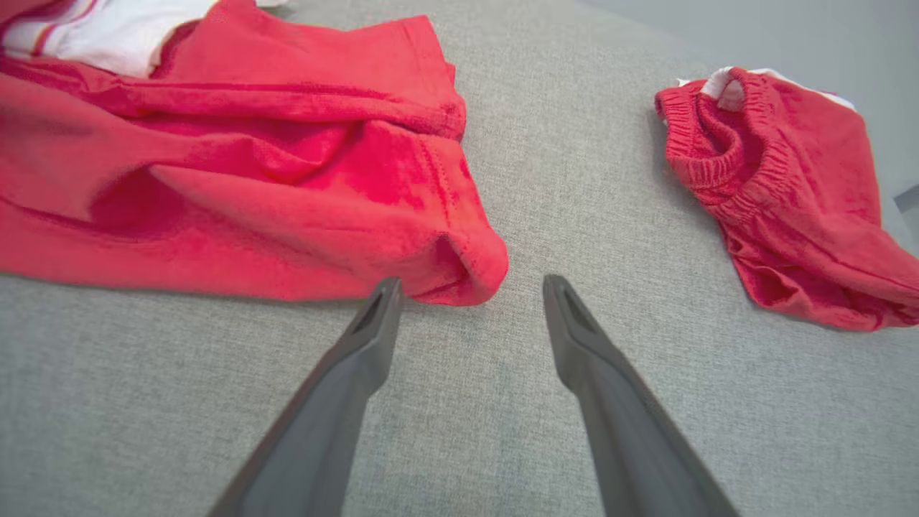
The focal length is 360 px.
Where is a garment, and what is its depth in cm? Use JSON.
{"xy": [770, 160], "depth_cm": 18.0}
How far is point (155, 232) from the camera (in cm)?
14.7
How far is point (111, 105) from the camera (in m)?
0.159
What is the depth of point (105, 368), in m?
0.139
